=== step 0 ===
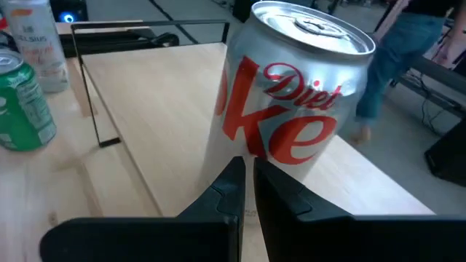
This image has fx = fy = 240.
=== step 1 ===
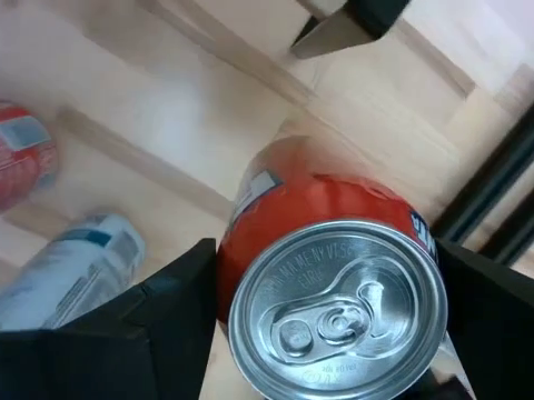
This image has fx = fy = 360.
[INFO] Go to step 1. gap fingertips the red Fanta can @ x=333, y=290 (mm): 22
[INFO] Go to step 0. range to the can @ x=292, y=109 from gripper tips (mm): 32
